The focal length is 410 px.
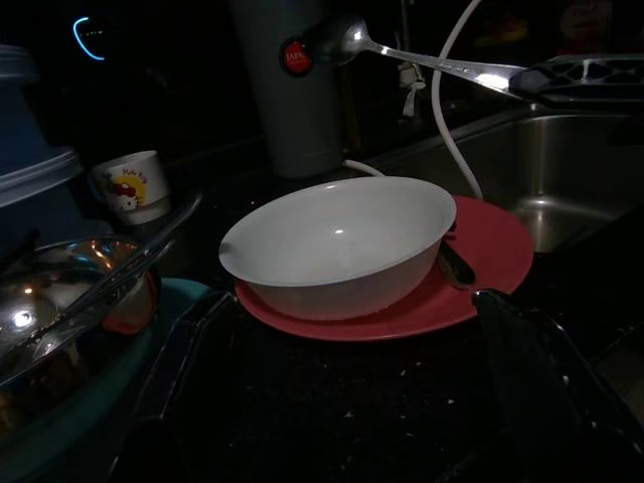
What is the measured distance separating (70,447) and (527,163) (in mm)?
812

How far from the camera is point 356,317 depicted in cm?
24.3

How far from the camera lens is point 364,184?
337 mm

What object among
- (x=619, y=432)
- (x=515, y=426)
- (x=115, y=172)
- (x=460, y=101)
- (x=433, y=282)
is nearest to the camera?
(x=619, y=432)

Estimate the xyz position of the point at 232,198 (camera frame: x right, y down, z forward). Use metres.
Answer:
(-0.126, -0.056, 0.560)

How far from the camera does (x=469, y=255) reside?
29.5cm

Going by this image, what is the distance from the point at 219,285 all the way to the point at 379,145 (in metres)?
0.440

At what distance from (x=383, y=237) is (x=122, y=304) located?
190 mm

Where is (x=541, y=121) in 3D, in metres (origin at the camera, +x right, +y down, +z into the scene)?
(0.402, -0.219, 0.753)

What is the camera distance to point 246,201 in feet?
1.763

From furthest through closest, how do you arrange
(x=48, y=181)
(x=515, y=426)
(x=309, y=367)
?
1. (x=48, y=181)
2. (x=309, y=367)
3. (x=515, y=426)

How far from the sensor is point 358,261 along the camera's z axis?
1.035ft

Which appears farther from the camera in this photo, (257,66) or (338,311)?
(257,66)

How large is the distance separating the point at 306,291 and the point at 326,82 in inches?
16.08

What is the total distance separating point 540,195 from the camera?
783 mm

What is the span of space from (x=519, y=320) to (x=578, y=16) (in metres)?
0.983

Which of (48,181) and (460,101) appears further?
(460,101)

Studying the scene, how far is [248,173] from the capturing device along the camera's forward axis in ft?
2.160

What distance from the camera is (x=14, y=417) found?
0.150 meters

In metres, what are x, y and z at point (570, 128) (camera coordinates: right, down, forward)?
(0.443, -0.201, 0.735)

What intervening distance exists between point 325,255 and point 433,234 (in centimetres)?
9.1

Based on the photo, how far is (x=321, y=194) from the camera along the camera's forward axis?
1.118 ft

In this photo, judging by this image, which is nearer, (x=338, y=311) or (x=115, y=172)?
(x=338, y=311)
